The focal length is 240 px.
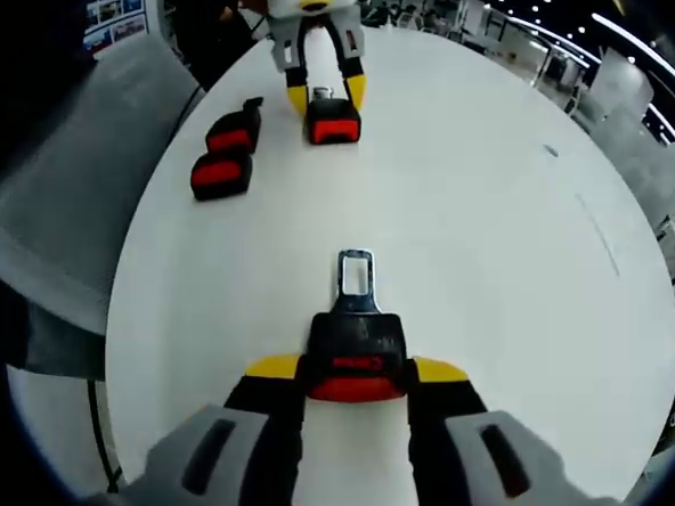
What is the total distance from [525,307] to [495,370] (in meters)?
0.060

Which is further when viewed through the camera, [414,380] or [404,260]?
[404,260]

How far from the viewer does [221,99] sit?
0.311m

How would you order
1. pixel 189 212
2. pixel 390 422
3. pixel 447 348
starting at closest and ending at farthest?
pixel 390 422
pixel 447 348
pixel 189 212

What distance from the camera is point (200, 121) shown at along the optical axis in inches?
10.77

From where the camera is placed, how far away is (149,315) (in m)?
0.136

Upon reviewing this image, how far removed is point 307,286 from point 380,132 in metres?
0.194

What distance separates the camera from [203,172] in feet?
0.557

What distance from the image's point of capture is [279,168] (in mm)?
211

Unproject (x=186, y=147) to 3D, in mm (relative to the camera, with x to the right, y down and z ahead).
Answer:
(-190, -132, 239)

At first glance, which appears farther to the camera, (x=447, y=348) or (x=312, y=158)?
(x=312, y=158)

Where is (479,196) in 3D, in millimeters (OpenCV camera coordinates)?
(137, -55, 201)

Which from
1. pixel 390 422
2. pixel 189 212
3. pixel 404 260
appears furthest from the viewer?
pixel 189 212

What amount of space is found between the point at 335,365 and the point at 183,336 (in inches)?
4.19

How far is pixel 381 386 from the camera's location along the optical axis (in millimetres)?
102

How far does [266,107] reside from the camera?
28.1cm

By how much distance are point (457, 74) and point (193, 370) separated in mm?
752

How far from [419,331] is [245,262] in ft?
0.407

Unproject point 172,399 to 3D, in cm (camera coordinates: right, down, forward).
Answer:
(-10.9, 9.5, 10.9)

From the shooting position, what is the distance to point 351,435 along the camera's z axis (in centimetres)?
10.7

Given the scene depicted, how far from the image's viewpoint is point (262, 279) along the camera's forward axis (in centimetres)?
15.5

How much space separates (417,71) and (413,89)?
6.11 inches
